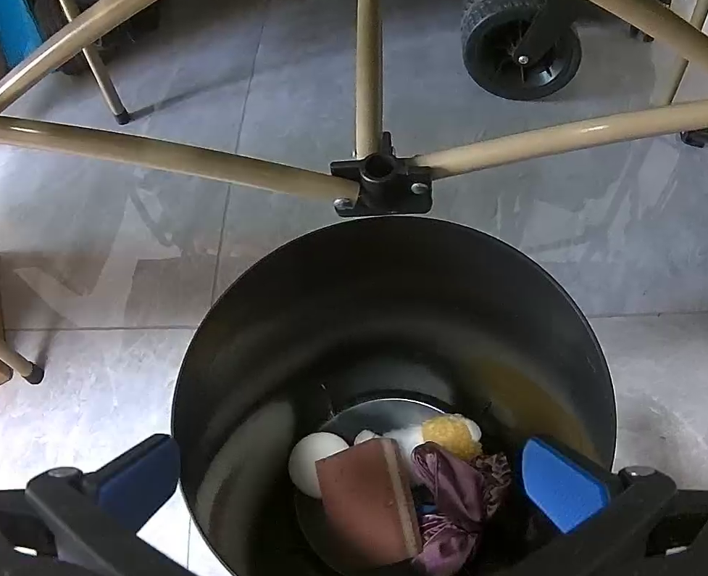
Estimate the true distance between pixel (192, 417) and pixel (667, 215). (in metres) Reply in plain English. roughly 0.627 m
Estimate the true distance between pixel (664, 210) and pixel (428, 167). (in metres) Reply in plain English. roughly 0.523 m
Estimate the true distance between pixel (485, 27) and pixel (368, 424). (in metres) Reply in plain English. roughly 0.512 m
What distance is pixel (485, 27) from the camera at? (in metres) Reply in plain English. Estimated at 0.632 m.
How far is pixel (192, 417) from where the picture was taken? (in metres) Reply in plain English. 0.262 m from the camera.
